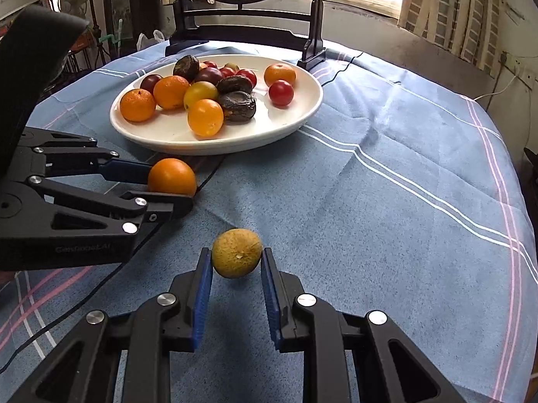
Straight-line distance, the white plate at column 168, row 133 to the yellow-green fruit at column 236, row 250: 17.3 cm.
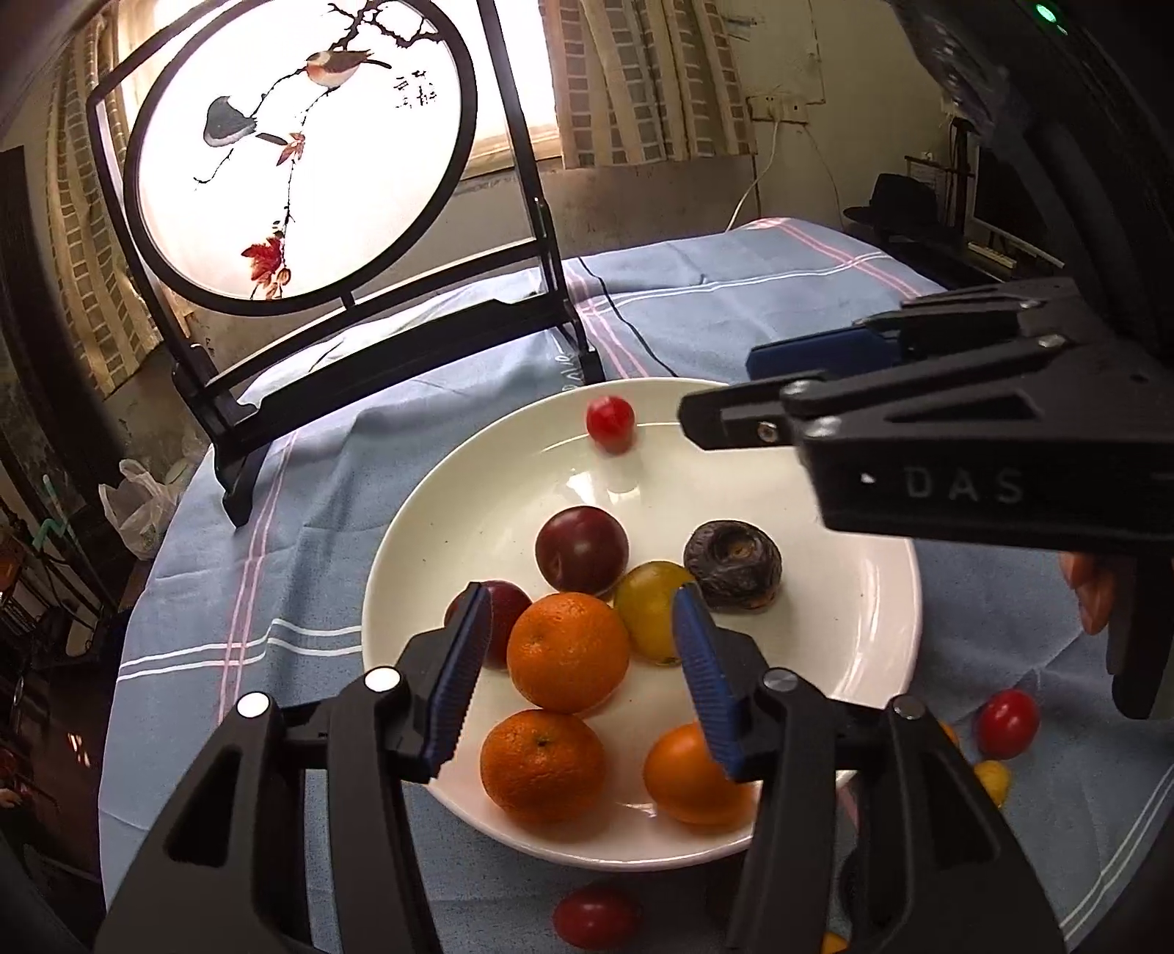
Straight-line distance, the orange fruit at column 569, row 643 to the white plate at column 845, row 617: 12.3 cm.
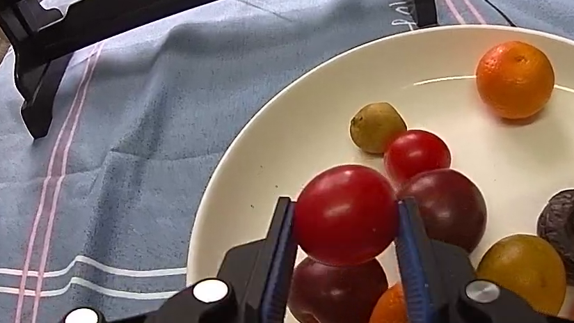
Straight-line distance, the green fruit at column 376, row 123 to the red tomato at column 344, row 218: 10.6 cm.
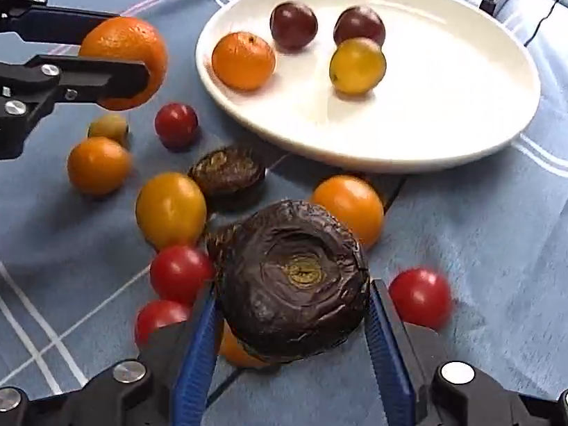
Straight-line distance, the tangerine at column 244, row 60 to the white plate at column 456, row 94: 15.8 cm.
